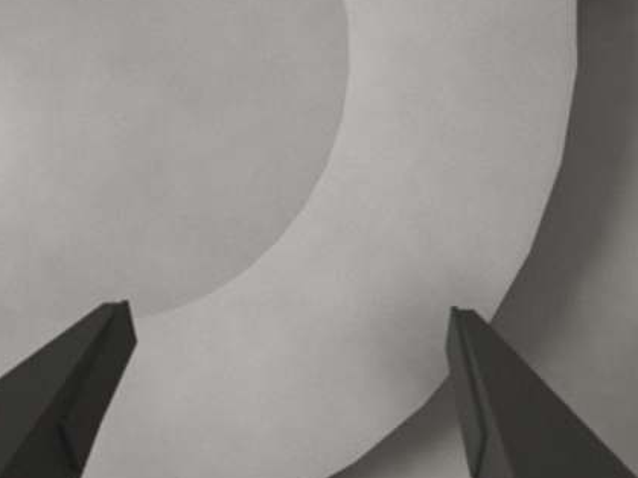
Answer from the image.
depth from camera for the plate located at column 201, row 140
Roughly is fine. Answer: 165 mm.
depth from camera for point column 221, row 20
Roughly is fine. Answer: 161 mm.
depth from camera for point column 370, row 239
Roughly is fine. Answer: 155 mm.
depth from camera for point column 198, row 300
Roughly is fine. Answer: 169 mm.
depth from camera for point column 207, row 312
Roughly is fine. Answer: 168 mm.
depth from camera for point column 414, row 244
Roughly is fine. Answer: 150 mm.
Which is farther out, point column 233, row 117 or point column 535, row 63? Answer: Point column 233, row 117.
